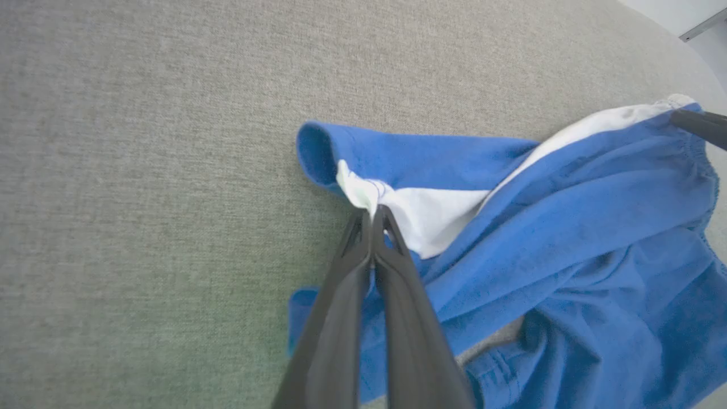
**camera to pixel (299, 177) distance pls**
approx. 12.5 centimetres

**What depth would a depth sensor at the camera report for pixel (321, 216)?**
approx. 12.5 centimetres

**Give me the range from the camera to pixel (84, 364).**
approx. 9.1 centimetres

